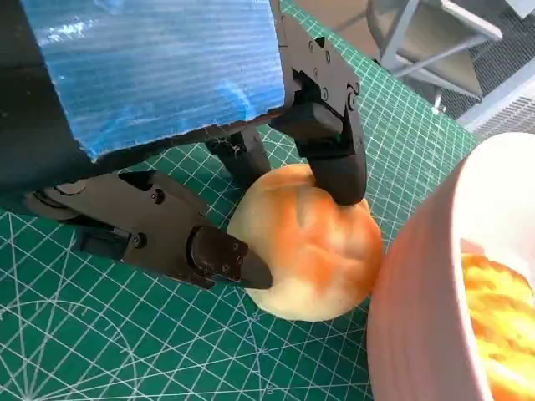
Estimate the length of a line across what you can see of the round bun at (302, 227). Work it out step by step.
Actual size: about 7.3 cm
Edge pixels: (283, 167), (332, 318)
Apparent size = sqrt((332 - 283)^2 + (318 - 167)^2) = 159 px
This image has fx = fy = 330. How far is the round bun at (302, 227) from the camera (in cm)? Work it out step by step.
Depth = focal length * actual size / apparent size = 330 * 7.3 / 159 = 15.2 cm
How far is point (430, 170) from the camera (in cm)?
27.3
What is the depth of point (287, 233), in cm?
13.9
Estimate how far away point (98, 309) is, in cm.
13.5
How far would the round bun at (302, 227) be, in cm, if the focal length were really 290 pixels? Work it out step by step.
Depth = focal length * actual size / apparent size = 290 * 7.3 / 159 = 13.3 cm
